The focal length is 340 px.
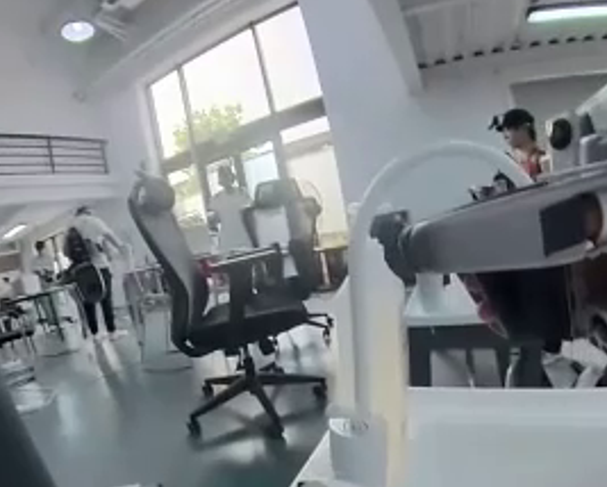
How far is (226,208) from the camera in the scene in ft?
8.573

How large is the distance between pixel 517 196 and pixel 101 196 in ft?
22.395

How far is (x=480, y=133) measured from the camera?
396.5 centimetres

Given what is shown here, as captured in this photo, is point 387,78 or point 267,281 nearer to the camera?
point 267,281

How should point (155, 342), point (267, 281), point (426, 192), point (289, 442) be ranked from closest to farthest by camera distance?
point (289, 442) → point (267, 281) → point (155, 342) → point (426, 192)

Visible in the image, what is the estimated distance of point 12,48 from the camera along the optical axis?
4.094m

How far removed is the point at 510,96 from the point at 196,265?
412.7 centimetres

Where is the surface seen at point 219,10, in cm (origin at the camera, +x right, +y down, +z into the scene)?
(-105.6, -346.7, 463.9)

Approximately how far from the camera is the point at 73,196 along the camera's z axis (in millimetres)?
5289

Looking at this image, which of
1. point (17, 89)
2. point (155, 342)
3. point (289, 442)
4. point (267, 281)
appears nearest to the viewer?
point (289, 442)

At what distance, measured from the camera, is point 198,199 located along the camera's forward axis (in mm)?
5823

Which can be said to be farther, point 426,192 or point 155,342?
point 426,192

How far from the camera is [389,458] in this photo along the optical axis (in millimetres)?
298

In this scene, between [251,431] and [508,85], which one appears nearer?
[251,431]

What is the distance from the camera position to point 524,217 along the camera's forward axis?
13.4cm

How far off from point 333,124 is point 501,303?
4.540 metres

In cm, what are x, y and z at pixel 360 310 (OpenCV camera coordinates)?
(5.0, 5.7, 29.8)

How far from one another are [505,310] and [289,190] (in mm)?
2298

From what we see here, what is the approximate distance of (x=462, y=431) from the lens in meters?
0.424

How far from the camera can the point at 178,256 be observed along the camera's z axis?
1353mm

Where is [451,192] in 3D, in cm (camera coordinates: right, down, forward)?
(156.4, -56.5, 370.1)

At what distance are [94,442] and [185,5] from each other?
5.632 meters

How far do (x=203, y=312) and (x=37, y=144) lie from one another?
5534 millimetres
